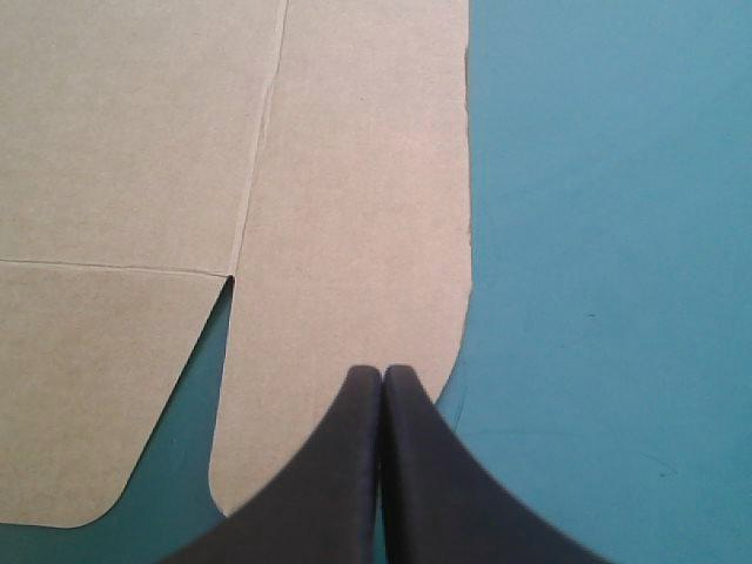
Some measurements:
[INFO] Vertical direction from the gripper axis to the box seen at [354, 176] in wrist view: up
[INFO] the box seen at [354, 176] ahead of fingertips along the gripper's pointing direction: 150 millimetres
[INFO] L/R of the box seen at [354, 176] w.r.t. gripper: left
